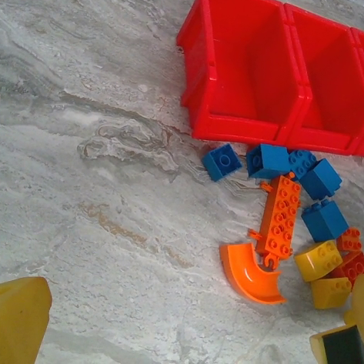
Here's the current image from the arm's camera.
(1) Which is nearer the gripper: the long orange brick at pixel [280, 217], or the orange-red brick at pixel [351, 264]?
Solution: The long orange brick.
